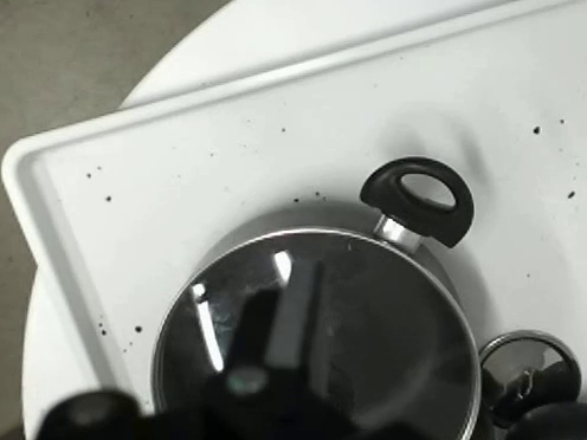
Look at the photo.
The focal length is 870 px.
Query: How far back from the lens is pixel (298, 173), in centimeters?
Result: 74.0 cm
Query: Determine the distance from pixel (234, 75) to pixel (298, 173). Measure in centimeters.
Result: 9.7 cm
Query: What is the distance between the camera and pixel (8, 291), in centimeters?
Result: 169.0 cm
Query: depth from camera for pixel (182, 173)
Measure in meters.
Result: 0.756 m
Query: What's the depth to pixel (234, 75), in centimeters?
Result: 71.7 cm
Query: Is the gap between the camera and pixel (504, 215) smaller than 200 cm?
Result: yes
